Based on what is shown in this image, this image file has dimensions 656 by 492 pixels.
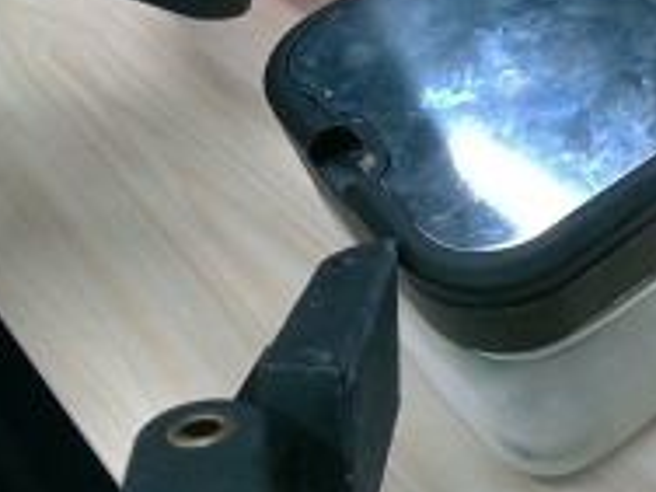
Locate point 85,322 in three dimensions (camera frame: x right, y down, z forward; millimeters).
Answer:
(-68, 22, 237)

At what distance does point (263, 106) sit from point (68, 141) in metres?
0.072

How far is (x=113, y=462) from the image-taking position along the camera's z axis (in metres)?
0.206

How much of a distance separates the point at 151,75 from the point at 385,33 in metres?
0.182

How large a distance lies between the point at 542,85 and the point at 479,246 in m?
0.031

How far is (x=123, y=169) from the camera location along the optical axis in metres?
0.272

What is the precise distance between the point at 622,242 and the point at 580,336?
0.82 inches

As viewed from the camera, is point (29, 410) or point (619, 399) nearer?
point (619, 399)

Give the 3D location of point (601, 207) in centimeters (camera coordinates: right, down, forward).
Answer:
(3.8, -0.5, 10.1)

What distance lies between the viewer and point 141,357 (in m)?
0.223

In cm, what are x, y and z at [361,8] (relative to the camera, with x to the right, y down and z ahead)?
(0.7, -4.3, 13.8)

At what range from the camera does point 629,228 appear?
10.1 centimetres

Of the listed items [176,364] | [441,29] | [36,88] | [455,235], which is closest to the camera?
[455,235]

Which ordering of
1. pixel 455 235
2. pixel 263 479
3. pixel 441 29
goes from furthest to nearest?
pixel 441 29 > pixel 455 235 > pixel 263 479

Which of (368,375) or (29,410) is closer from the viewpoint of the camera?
(368,375)

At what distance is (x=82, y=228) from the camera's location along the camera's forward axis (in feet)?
0.860

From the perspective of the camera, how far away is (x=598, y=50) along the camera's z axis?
4.62 inches

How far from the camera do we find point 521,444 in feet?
0.487

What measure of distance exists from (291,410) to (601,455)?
0.108m

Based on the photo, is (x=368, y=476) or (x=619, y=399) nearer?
(x=368, y=476)

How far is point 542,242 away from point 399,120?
0.110 feet

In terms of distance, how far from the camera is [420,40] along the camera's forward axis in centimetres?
13.0

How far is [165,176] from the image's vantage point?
0.263 meters
